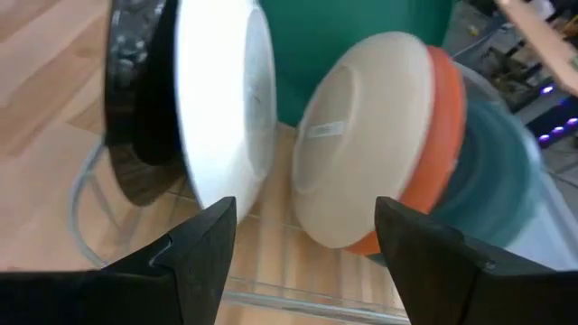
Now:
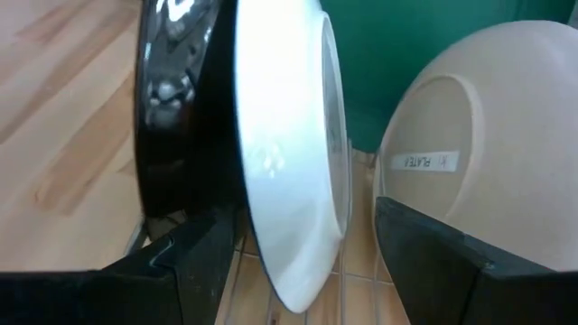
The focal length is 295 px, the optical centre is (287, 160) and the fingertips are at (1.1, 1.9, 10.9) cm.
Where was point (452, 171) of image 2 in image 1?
[340, 134]
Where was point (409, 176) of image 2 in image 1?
[317, 141]
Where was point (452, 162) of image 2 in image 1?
[341, 128]
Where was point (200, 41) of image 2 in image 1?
[153, 13]
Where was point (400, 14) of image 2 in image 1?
[329, 15]
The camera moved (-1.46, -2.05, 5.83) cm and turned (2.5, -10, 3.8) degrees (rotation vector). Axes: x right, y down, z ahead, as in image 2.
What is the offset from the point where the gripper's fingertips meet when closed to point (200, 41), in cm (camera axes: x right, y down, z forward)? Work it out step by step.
Match in image 1: (153, 13)
Lens distortion: small
Without the rotation = (153, 13) rotated by (-2.5, 10, -3.8) degrees = (205, 44)
Disparity in x = 205 - 200 = 5 px, too small to triangulate
Estimated depth ≈ 9.2 cm
Right of the camera = (x - centre x) × depth / focal length = (200 - 287) × 9.2 / 295 = -2.7 cm
Down from the camera = (y - centre y) × depth / focal length = (41 - 160) × 9.2 / 295 = -3.7 cm
Offset = (right, down, depth) - fingertips = (-2.7, -3.7, 9.2) - (1.1, 1.9, 10.9) = (-3.8, -5.6, -1.7) cm
Between the fingers? no
